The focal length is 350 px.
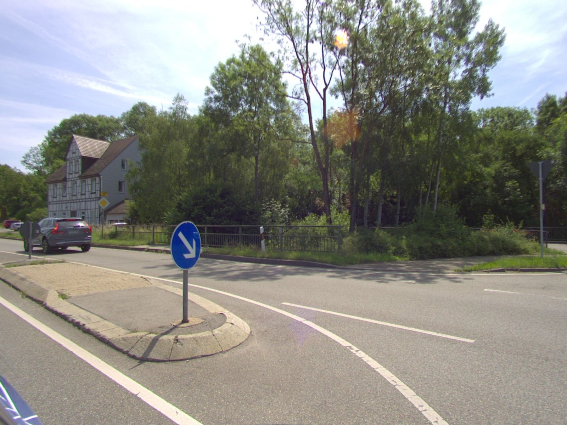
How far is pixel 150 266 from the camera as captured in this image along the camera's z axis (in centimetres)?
1159

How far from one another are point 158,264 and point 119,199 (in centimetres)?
4125

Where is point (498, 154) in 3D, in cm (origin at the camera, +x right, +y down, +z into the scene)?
(2004, -530, 3315)

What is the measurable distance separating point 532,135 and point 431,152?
737 inches

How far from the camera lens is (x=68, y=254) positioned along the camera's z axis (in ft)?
52.7

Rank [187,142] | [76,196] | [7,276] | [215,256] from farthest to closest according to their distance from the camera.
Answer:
[76,196]
[187,142]
[215,256]
[7,276]

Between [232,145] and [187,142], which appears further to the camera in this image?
[187,142]

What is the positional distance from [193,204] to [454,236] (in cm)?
1400

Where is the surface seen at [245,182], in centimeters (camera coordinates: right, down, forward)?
(-342, -262, 3186)

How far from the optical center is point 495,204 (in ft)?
99.5

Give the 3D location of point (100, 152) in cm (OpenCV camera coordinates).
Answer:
(-2775, -893, 5343)

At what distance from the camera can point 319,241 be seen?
15.5m

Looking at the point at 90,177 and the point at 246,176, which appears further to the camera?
the point at 90,177

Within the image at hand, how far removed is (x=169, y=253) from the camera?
1552cm

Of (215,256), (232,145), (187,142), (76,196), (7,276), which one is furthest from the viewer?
(76,196)

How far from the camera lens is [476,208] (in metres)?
30.4

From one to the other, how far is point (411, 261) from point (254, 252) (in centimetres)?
602

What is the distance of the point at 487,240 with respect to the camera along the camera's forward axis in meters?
16.7

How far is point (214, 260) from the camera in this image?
1315 cm

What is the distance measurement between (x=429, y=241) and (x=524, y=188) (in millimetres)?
20857

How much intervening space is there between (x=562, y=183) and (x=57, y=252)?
35.5 metres

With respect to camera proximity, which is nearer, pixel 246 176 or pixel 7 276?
pixel 7 276

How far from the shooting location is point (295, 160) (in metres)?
34.7
